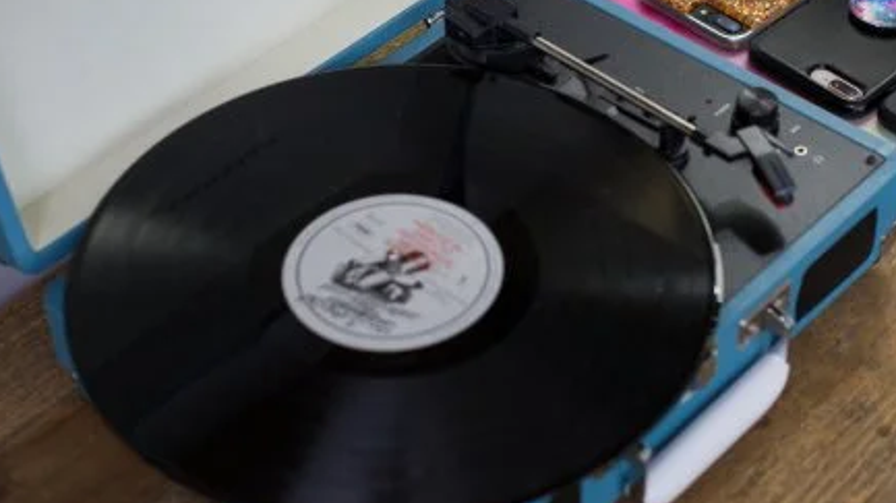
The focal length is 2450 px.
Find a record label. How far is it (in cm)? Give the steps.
Position in the image: (394, 274)
Endpoints: (284, 282), (503, 263)
Size in pixels = √((503 - 284)² + (282 - 263)²) = 220 px
Physical size ≈ 10.3 cm
Depth = focal length × physical size / size in pixels = 2450 × 10.3 / 220 = 114.7 cm
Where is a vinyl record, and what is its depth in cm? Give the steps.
Position in the image: (390, 297)
Endpoints: (67, 321), (712, 272)
Size in pixels = √((712 - 67)² + (321 - 272)²) = 647 px
Physical size ≈ 29.8 cm
Depth = focal length × physical size / size in pixels = 2450 × 29.8 / 647 = 112.8 cm
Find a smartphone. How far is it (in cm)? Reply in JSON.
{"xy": [888, 44], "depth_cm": 136.3}
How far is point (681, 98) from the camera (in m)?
1.278
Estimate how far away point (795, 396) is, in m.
1.235
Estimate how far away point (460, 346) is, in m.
1.112
